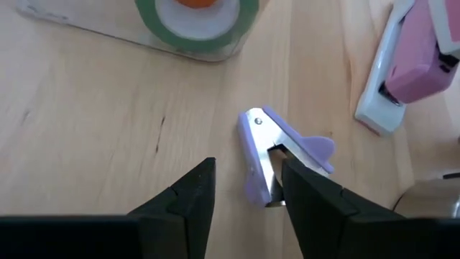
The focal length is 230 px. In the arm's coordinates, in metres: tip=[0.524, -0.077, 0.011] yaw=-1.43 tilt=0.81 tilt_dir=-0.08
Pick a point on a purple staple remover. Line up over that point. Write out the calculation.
Purple staple remover: at (267, 134)
Going straight down, the gripper lands at: (240, 176)
Error right in the image ≈ 0.012 m
Error up in the image ≈ 0.020 m
Image right, in the arm's axes = (cos(yaw), sin(yaw)) = (cos(-1.43), sin(-1.43)) = (0.140, -0.990)
Image up, in the arm's axes = (-sin(yaw), cos(yaw)) = (0.990, 0.140)
Move = error right · image right + error up · image up = 0.012 · (0.140, -0.990) + 0.020 · (0.990, 0.140) = (0.021, -0.009) m
Target = tip + move = (0.524, -0.077) + (0.021, -0.009) = (0.545, -0.086) m
Distance to move = √(0.021² + (-0.009)²) = 0.023 m
Already lined up (within 0.02 m)? 0.023 ≥ 0.02, so no
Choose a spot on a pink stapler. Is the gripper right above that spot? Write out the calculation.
Pink stapler: at (414, 67)
Going straight down, the gripper lands at: (240, 176)
Error right in the image ≈ 0.097 m
Error up in the image ≈ 0.061 m
Image right, in the arm's axes = (cos(yaw), sin(yaw)) = (cos(-1.43), sin(-1.43)) = (0.140, -0.990)
Image up, in the arm's axes = (-sin(yaw), cos(yaw)) = (0.990, 0.140)
Move = error right · image right + error up · image up = 0.097 · (0.140, -0.990) + 0.061 · (0.990, 0.140) = (0.074, -0.087) m
Target = tip + move = (0.524, -0.077) + (0.074, -0.087) = (0.598, -0.164) m
Distance to move = √(0.074² + (-0.087)²) = 0.114 m
Lined up (within 0.02 m)? 0.114 ≥ 0.02, so no
